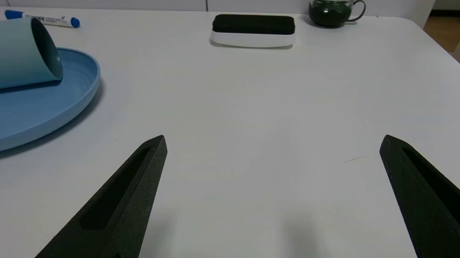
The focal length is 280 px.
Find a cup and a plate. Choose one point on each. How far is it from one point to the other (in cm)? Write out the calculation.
Cup: pixel (7, 55), depth ≈ 30.0 cm
Plate: pixel (28, 111), depth ≈ 30.2 cm
Offset in the image plane ≈ 6.4 cm
Depth offset = 30.2 - 30.0 = 0.2 cm
Distance = sqrt(offset in the image plane^2 + depth offset^2) = sqrt(6.4^2 + 0.2^2) = 6.4 cm
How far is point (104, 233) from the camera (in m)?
0.072
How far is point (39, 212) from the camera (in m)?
0.215
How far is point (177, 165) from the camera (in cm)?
25.3
